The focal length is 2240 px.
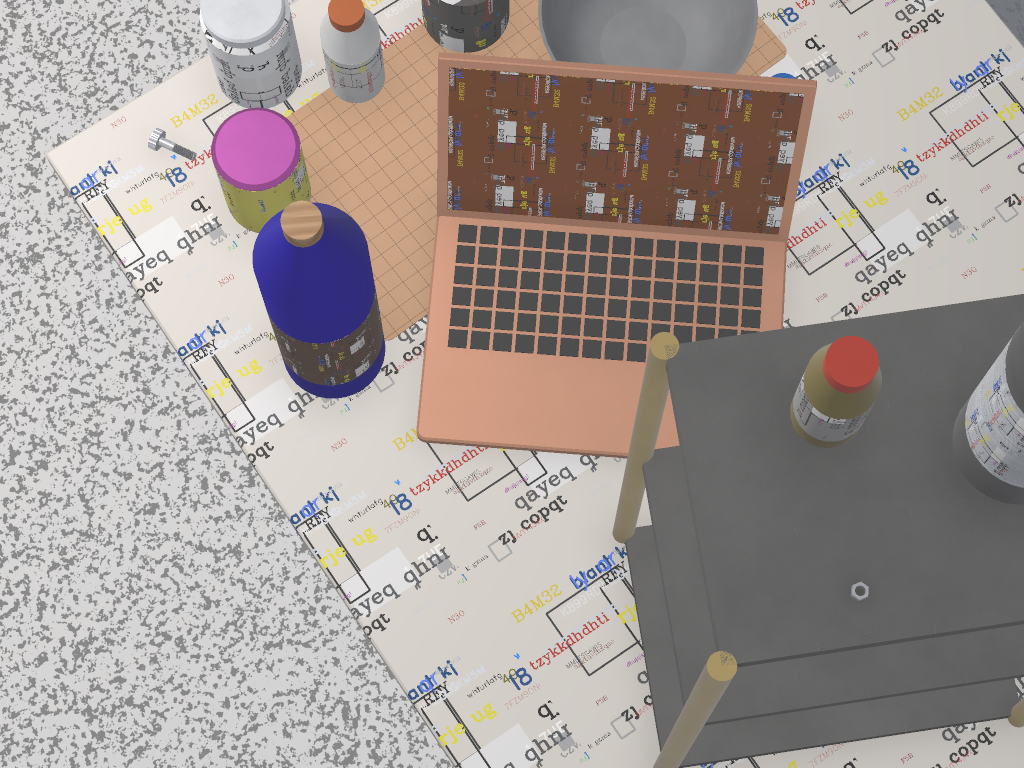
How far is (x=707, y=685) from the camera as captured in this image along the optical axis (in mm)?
1338

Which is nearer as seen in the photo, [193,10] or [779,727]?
[779,727]

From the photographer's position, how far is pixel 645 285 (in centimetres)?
191.1

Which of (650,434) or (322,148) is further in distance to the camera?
(322,148)

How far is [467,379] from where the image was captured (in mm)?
1889

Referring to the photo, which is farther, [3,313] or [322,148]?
[3,313]

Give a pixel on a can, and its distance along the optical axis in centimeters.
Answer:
(259,165), 183.8 centimeters

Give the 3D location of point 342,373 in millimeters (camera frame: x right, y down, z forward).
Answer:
(-139, -9, 1832)

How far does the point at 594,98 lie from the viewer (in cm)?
180.7

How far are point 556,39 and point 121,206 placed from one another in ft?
1.331

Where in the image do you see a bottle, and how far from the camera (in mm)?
[836,392], 1263 mm

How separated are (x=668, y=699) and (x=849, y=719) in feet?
0.481

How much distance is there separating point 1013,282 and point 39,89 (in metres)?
1.283

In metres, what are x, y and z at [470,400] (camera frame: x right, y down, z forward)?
(-0.035, 0.014, 1.883)

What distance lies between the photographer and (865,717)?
1.806 m

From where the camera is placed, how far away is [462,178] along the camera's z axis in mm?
1891

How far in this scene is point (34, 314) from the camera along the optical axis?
2.606 meters

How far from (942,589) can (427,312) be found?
703mm

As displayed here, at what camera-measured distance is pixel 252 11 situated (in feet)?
6.064
